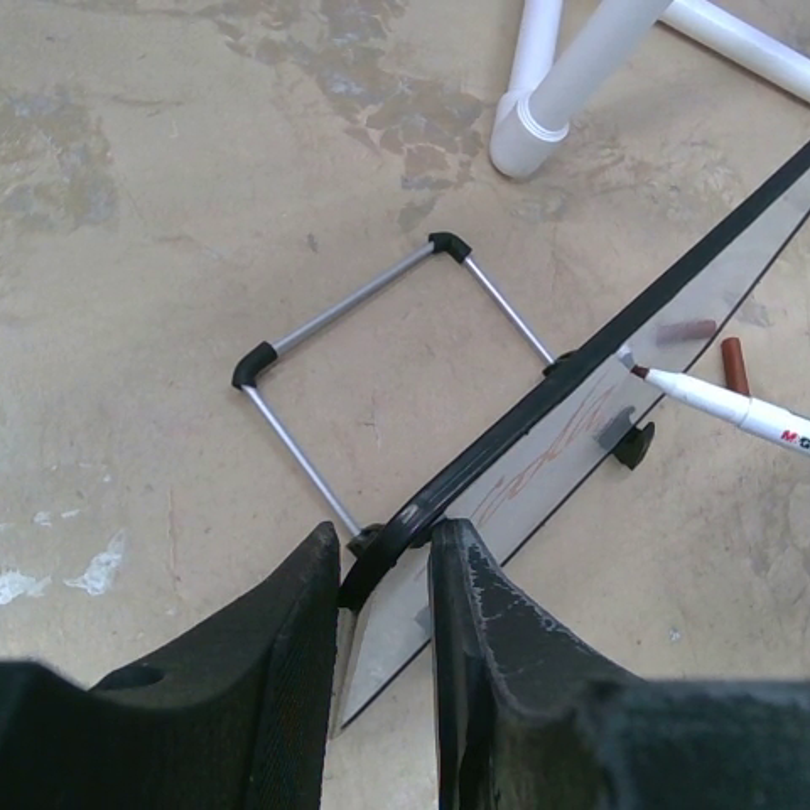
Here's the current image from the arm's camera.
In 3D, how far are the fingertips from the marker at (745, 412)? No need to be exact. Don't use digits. one hundred ten millimetres
